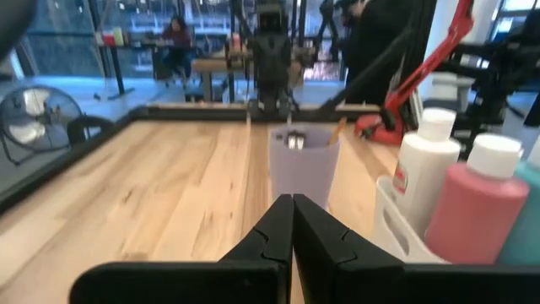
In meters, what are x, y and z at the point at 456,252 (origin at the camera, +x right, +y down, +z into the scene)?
(0.143, 0.075, 0.208)

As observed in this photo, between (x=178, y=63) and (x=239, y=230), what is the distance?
14.501 feet

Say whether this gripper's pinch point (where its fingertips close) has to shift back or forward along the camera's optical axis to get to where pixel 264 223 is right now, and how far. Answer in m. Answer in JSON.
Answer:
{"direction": "back", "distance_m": 0.032}

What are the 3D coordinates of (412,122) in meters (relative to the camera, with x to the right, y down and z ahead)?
(0.318, -0.074, 0.616)

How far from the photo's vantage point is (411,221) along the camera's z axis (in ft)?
0.892

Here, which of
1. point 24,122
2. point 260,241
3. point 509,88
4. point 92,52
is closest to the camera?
point 260,241

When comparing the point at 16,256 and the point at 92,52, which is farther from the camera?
the point at 92,52

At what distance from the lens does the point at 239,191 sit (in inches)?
17.13

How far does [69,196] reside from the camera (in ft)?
1.360

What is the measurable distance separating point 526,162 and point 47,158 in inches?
119.74

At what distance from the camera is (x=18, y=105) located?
2.296 m

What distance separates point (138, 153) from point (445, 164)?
1.741 feet

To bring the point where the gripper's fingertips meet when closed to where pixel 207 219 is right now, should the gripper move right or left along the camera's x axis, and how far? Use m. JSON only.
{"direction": "left", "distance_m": 0.098}

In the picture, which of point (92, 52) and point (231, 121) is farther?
point (92, 52)

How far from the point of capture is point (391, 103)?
2.116 ft

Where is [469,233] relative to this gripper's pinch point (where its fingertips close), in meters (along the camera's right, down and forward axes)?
(0.136, 0.039, 0.090)

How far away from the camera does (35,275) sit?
0.283m

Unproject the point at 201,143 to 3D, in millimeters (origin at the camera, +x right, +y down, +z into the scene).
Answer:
(-156, -24, 605)

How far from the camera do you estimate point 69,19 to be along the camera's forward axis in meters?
4.224

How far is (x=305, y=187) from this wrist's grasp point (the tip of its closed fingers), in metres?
0.179

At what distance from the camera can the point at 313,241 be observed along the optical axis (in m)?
0.076

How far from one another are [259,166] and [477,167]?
36.2 centimetres

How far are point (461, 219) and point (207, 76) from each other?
1974 millimetres

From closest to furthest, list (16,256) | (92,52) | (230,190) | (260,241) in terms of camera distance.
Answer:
1. (260,241)
2. (16,256)
3. (230,190)
4. (92,52)

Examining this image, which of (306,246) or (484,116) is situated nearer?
(306,246)

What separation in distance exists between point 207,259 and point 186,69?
4423mm

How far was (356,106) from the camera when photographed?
83.1 centimetres
